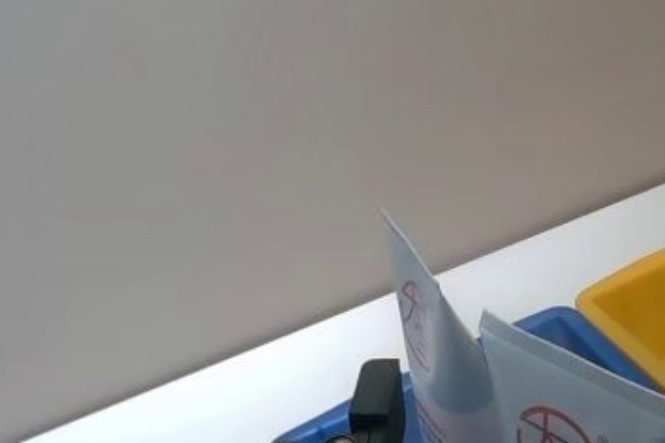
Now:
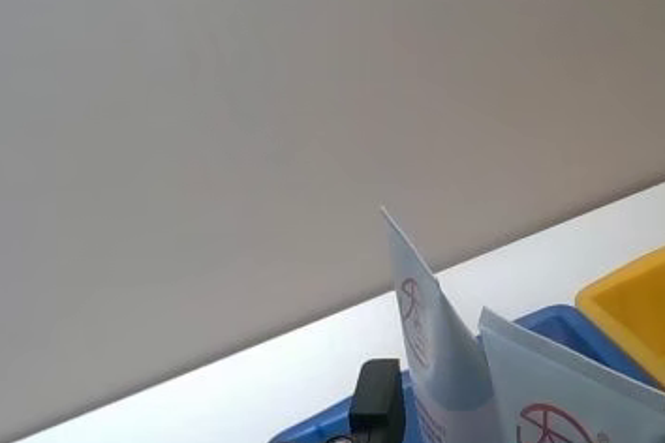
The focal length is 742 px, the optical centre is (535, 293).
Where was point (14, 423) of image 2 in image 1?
[16, 424]
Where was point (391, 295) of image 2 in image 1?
[392, 297]
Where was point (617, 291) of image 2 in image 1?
[617, 293]
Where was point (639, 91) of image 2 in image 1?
[640, 92]
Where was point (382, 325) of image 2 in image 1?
[383, 326]
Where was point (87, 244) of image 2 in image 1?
[89, 246]
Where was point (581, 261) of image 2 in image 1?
[582, 262]
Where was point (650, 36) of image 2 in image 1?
[651, 37]
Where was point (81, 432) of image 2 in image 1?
[84, 434]
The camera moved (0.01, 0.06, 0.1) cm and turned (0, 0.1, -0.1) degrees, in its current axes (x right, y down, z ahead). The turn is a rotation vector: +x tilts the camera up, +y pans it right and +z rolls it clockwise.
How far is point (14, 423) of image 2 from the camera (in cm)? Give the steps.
Match in image 1: (16, 424)
Lens distortion: too large to triangulate
Estimated depth ≈ 48.3 cm
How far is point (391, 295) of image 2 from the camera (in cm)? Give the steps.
Match in image 1: (392, 297)
Lens distortion: small
With the camera's turn undone = (392, 297) rotated by (0, -0.1, 0.1) degrees = (391, 297)
Shift in y = 297 - 295 = 2 px, too small to triangulate
Estimated depth ≈ 57.9 cm
